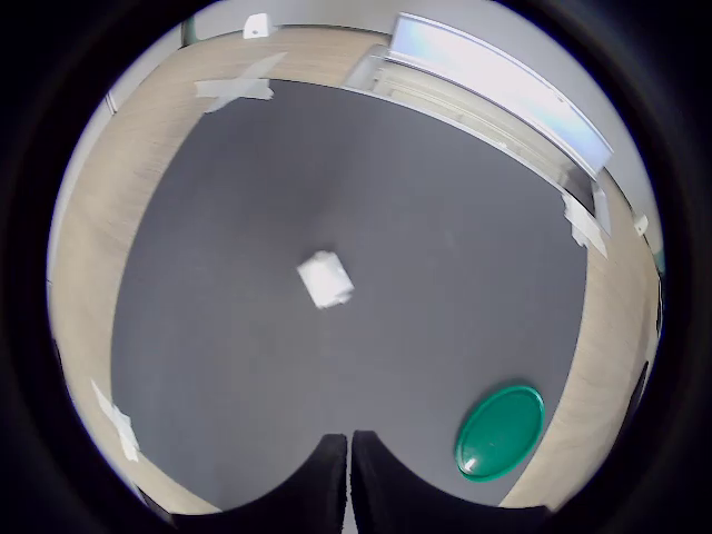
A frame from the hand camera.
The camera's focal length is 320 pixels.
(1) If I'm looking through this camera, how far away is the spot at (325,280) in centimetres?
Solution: 18.4 cm
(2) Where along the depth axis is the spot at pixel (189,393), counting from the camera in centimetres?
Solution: 17.0 cm
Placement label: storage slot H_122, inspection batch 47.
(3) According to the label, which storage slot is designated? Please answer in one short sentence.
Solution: The designated storage slot is H_122.
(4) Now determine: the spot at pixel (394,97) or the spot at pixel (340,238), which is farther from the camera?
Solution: the spot at pixel (394,97)
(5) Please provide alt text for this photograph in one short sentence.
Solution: A wide-angle view shows a small white object and a green oval item on a dark grey surface taped at its corners.
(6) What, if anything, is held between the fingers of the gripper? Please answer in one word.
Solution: Nothing
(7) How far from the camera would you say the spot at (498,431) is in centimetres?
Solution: 18.0 cm
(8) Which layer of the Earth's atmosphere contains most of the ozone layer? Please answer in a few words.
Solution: The stratosphere
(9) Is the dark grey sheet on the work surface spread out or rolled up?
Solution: The dark grey sheet is spread out flat.
